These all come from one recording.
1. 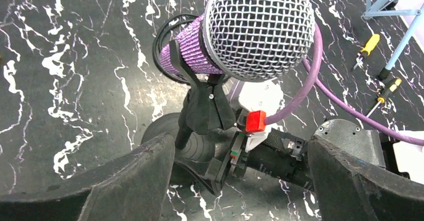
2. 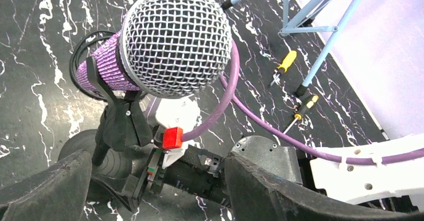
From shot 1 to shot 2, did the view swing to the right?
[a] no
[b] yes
b
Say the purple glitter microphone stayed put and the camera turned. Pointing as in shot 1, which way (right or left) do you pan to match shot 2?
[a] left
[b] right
b
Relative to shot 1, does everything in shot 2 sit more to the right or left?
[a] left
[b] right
a
